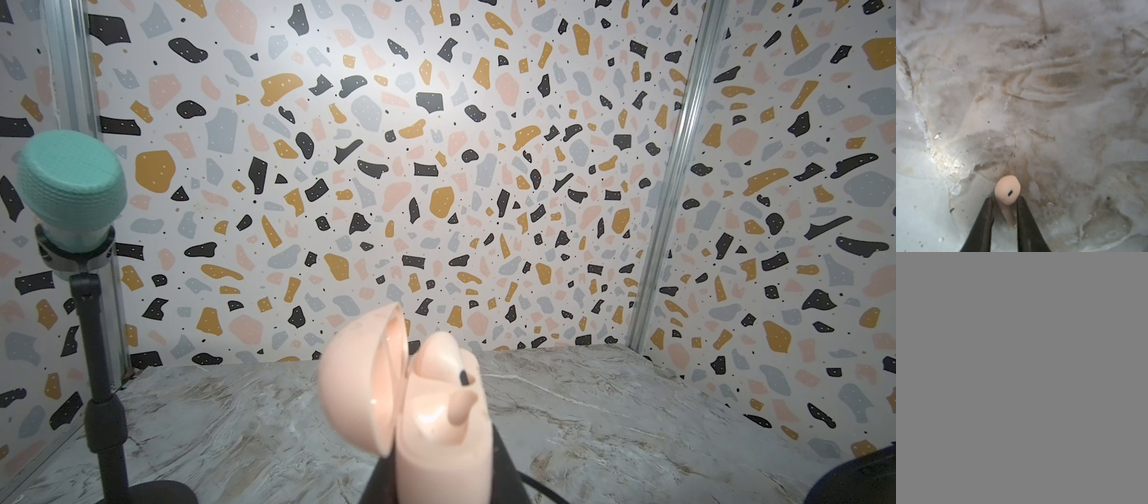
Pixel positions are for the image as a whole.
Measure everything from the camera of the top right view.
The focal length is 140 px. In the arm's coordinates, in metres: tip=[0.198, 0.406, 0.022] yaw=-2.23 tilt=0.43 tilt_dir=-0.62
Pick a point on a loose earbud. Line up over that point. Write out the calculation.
Loose earbud: at (1007, 189)
Going straight down, the gripper lands at: (1003, 205)
Error right in the image ≈ 0.002 m
Error up in the image ≈ 0.012 m
Image right, in the arm's axes = (cos(yaw), sin(yaw)) = (cos(-2.23), sin(-2.23)) = (-0.612, -0.790)
Image up, in the arm's axes = (-sin(yaw), cos(yaw)) = (0.790, -0.612)
Move = error right × image right + error up × image up = 0.002 × (-0.612, -0.790) + 0.012 × (0.790, -0.612) = (0.008, -0.009) m
Goal = tip + move = (0.198, 0.406) + (0.008, -0.009) = (0.206, 0.397) m
Length of the move = √(0.008² + (-0.009)²) = 0.012 m
Lined up before moving (within 0.02 m)? 0.012 < 0.02, so yes
